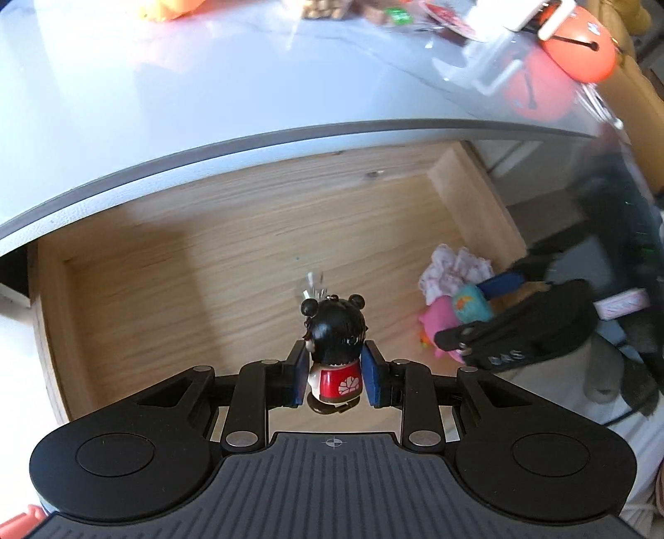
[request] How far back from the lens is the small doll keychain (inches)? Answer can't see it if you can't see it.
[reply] Approximately 5.0 inches.
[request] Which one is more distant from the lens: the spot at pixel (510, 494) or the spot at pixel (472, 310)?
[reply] The spot at pixel (472, 310).
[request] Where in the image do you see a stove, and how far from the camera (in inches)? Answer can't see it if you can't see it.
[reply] can't see it
